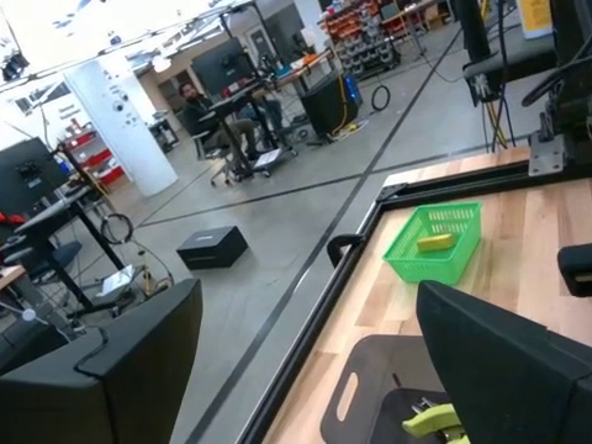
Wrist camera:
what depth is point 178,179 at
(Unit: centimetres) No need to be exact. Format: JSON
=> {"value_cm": 530}
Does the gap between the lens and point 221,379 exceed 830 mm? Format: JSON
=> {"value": true}
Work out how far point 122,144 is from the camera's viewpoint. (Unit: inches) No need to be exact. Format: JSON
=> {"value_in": 178}
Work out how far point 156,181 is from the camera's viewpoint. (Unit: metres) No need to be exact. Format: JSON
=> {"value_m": 4.77}
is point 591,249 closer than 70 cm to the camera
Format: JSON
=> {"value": true}
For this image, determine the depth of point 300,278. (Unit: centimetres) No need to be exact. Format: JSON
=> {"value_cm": 235}
